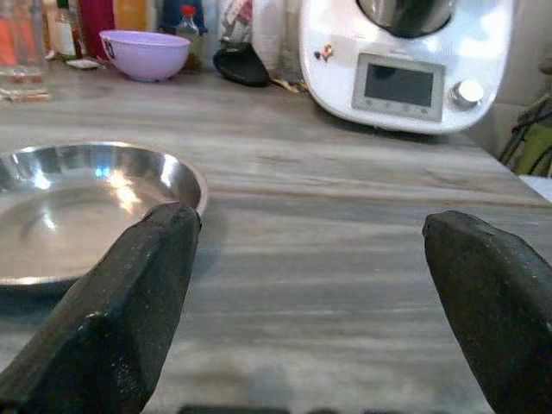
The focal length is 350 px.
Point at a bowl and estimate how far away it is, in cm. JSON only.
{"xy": [161, 59], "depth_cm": 54.3}
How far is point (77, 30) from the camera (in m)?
0.61
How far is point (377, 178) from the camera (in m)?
0.35
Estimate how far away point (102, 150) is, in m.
0.26
